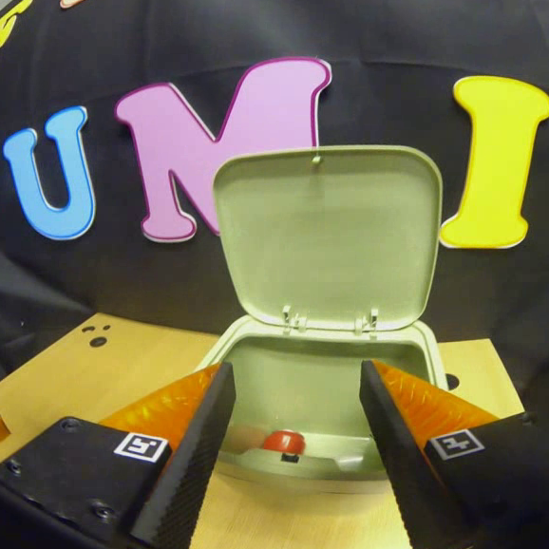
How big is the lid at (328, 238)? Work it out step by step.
True size ≈ 19.4 cm
Edge pixels: (221, 238), (437, 238)
Apparent size = 437 - 221 = 216 px
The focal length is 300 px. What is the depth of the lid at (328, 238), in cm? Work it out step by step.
Distance from the camera = focal length × true size / apparent size = 300 × 19.4 / 216 = 26.9 cm
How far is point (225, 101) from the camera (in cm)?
37.8
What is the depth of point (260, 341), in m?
0.308
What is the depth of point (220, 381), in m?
0.119
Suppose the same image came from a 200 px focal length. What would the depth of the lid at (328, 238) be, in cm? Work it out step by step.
Distance from the camera = focal length × true size / apparent size = 200 × 19.4 / 216 = 18.0 cm
